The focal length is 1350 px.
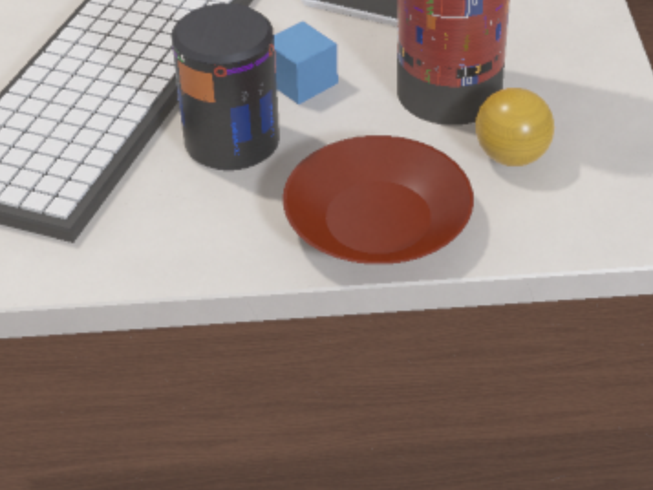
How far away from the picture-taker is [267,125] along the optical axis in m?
1.036

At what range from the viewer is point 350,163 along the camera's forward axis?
103.7cm

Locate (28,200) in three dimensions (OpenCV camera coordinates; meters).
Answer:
(-0.214, -0.033, 1.010)

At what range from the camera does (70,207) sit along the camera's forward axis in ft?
3.292

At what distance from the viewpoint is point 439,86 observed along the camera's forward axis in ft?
3.483

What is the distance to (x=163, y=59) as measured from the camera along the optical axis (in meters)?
1.128

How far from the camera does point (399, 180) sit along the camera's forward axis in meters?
1.033

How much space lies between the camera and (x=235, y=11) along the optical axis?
1.015m

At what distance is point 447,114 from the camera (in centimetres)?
108.0

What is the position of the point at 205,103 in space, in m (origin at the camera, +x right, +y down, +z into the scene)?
(-0.088, -0.104, 1.005)

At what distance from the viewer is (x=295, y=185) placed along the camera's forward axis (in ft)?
3.308
